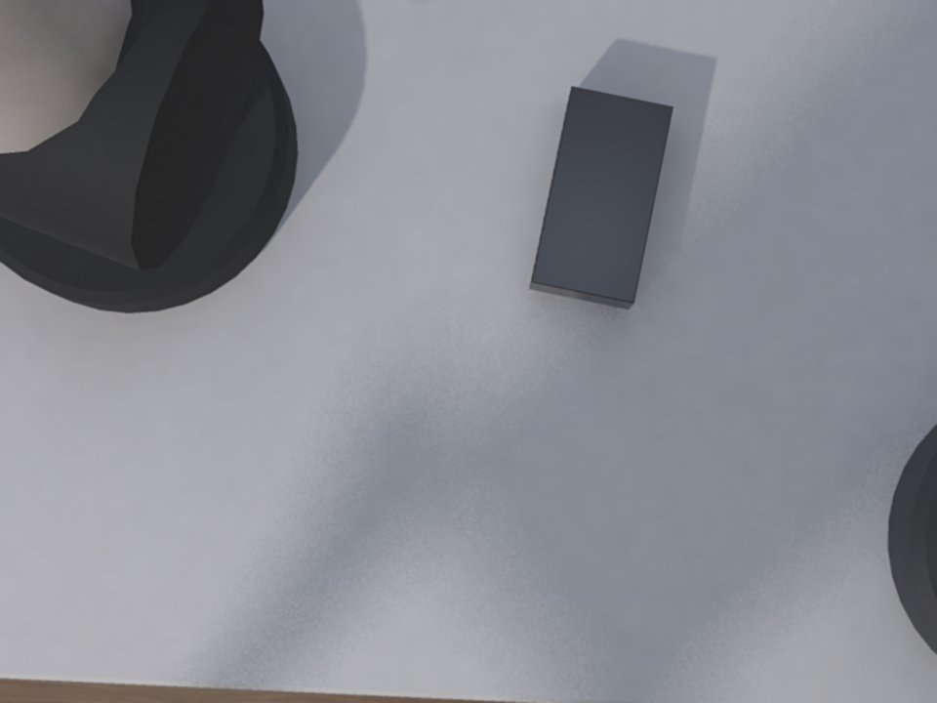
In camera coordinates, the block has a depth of 52 cm.
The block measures 4 cm across.
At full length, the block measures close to 7 cm.
